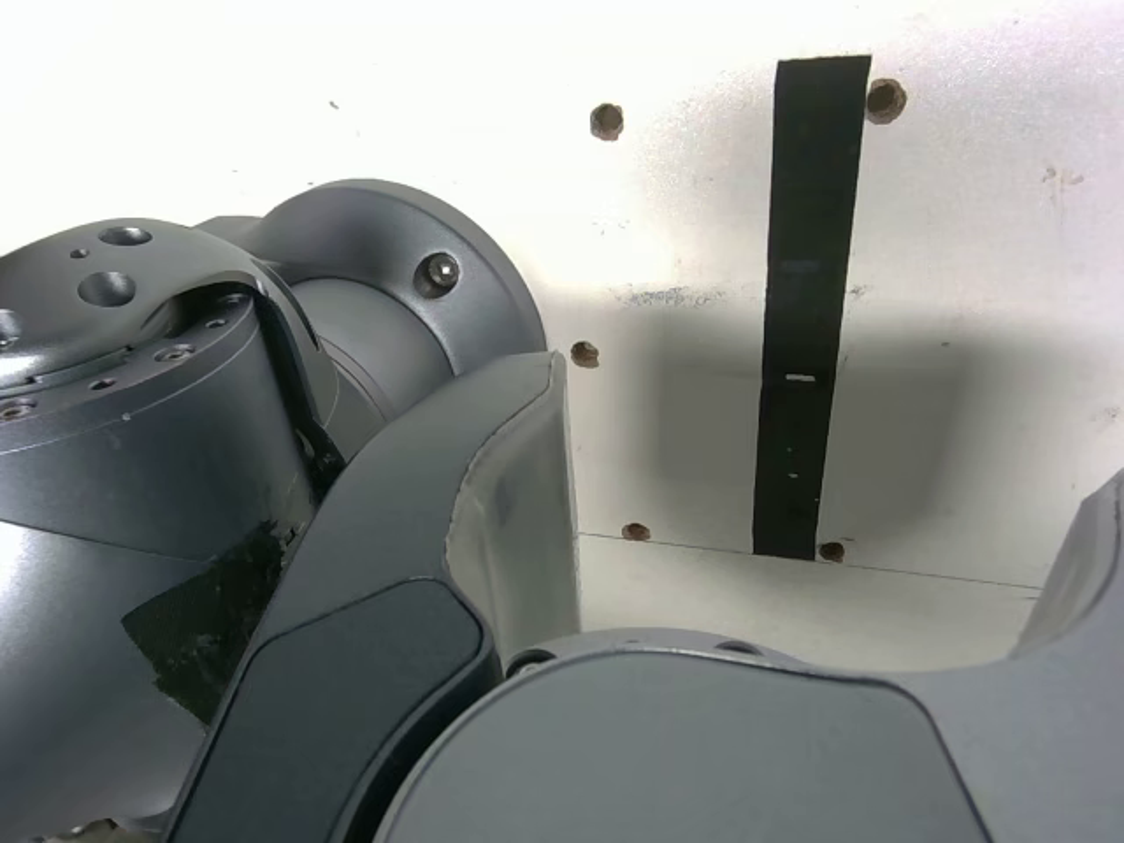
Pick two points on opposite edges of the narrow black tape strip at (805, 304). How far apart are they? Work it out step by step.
Physical size ≈ 2.0 cm
Opposite edges: (767, 300), (843, 308)
Size in the image = √((843 - 767)² + (308 - 300)²) = 76 px
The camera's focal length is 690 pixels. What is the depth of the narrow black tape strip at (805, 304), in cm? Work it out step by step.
Distance from the camera = focal length · physical size / size in the image = 690 · 2.0 / 76 = 18.2 cm
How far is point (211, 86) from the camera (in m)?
0.197
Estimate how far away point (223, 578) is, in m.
0.115
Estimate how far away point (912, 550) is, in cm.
21.5
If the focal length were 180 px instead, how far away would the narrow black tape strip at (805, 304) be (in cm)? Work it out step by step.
Distance from the camera = focal length · physical size / size in the image = 180 · 2.0 / 76 = 4.7 cm
